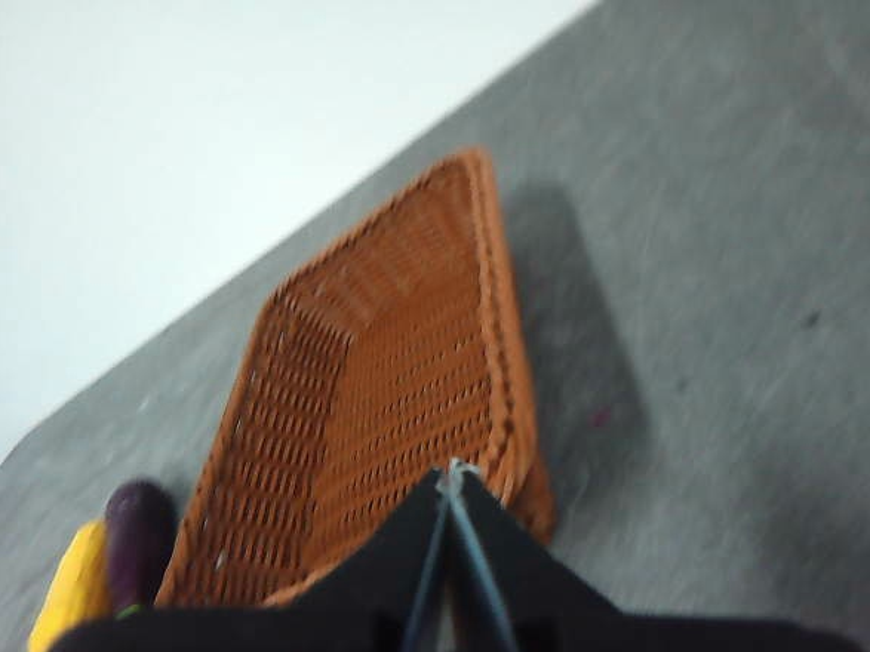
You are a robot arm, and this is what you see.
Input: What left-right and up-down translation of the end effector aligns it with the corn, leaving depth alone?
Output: 252 mm left; 232 mm down
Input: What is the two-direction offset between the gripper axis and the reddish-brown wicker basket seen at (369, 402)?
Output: 51 mm left; 97 mm down
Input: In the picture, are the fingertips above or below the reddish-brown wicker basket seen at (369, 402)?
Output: below
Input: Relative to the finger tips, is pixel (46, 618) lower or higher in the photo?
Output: lower
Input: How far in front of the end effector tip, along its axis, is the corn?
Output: 247 mm
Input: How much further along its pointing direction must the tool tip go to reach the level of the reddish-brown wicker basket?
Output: 252 mm
